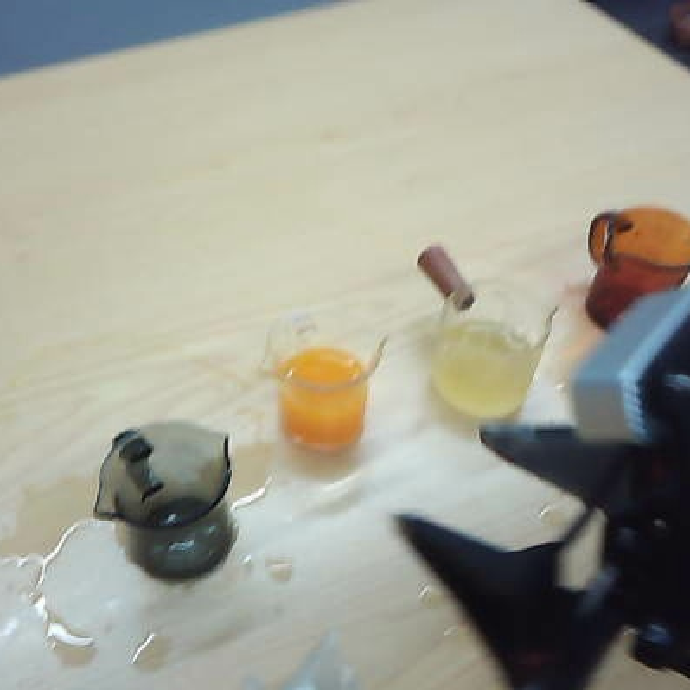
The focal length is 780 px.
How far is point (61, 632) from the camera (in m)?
0.37
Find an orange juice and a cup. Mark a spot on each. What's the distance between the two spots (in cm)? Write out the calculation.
Orange juice: at (325, 379), depth ~ 43.1 cm
Cup: at (486, 353), depth ~ 46.9 cm
Offset in the image plane ~ 9.7 cm
Depth offset = 46.9 - 43.1 = 3.8 cm
Distance = sqrt(offset in the image plane**2 + depth offset**2) = sqrt(9.7**2 + 3.8**2) = 10.4 cm
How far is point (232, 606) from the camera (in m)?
0.38
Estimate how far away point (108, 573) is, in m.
0.39
